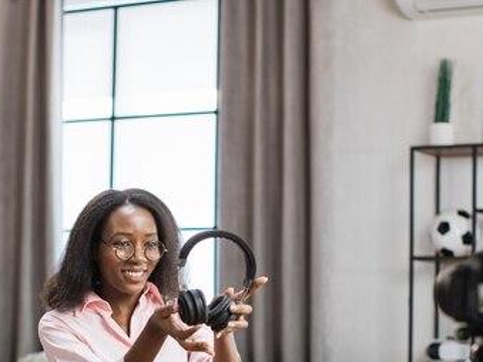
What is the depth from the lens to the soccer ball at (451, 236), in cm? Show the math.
Edges: (452, 210), (452, 257)
True span across the line of sight ~ 18.8 cm
Span in the image = 257 - 210 = 47 px
Focal length ~ 1200 px
Depth = focal length * true span / span in the image = 1200 * 18.8 / 47 = 480.0 cm
